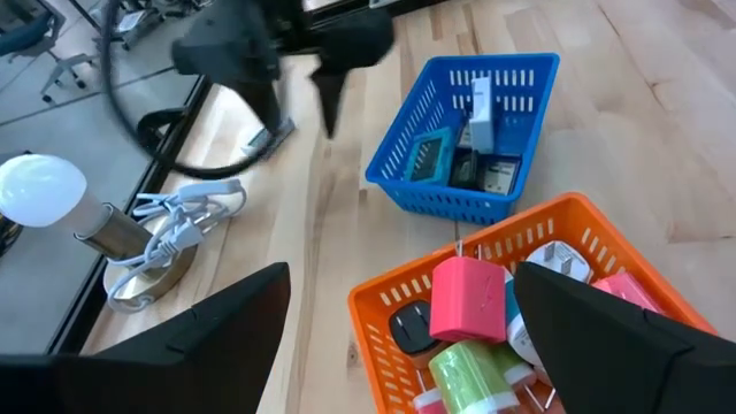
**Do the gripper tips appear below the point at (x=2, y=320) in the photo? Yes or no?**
No

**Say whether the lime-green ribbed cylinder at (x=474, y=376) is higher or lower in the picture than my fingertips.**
Lower

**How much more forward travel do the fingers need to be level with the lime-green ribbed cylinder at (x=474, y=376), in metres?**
0.039 m

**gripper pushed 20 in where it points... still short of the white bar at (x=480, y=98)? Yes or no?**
No

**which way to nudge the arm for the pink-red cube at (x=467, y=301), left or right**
Right

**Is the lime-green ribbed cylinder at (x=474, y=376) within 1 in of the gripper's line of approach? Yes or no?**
No

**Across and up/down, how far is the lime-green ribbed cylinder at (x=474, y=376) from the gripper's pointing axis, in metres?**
Right by 0.037 m and down by 0.075 m

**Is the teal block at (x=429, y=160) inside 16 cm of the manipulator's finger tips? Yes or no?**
No

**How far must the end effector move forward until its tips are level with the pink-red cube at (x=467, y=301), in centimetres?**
6.1 cm

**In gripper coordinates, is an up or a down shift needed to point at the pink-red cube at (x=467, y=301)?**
Down

